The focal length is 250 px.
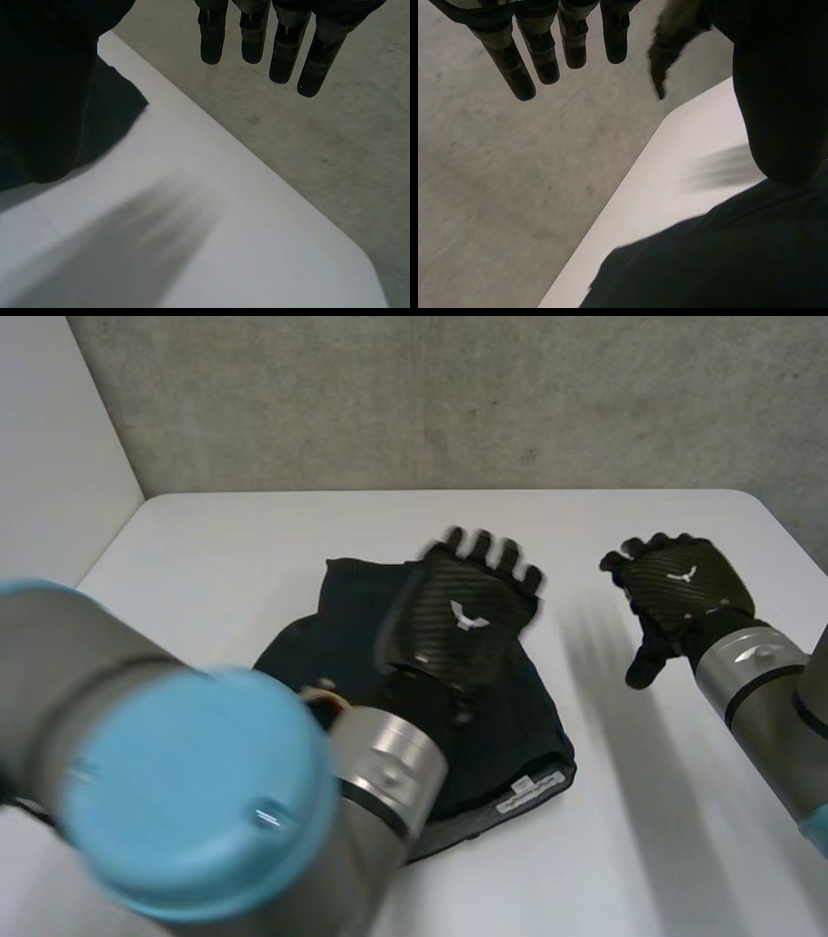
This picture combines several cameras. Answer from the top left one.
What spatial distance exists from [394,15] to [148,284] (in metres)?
0.658

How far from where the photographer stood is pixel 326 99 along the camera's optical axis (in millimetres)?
593

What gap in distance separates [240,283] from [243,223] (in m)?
0.107

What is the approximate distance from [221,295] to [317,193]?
482mm

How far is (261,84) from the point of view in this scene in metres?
0.642

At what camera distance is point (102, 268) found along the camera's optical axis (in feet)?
0.667

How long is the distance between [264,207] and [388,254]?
1.301ft

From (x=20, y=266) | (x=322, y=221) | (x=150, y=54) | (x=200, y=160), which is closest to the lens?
(x=20, y=266)

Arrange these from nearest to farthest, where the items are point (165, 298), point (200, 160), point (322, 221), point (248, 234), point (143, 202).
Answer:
1. point (165, 298)
2. point (143, 202)
3. point (248, 234)
4. point (200, 160)
5. point (322, 221)

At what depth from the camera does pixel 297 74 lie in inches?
23.79

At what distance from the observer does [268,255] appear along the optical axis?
1.168 feet

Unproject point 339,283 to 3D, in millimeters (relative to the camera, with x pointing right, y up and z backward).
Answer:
(233, -223, -425)

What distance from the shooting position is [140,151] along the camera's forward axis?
0.362m

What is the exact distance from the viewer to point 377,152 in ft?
1.886

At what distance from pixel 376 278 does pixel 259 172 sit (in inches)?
13.24

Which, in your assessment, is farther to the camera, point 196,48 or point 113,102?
point 196,48

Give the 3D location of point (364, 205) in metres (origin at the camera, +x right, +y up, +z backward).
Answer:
(0.394, -0.131, -0.609)

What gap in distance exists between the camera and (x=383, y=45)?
1.735 feet

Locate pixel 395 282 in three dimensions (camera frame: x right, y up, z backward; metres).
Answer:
(0.479, -0.323, -0.620)

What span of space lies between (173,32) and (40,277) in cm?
67.5

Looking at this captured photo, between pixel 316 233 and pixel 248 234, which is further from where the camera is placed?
pixel 316 233

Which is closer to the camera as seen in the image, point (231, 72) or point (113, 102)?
point (113, 102)

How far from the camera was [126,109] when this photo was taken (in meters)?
0.429
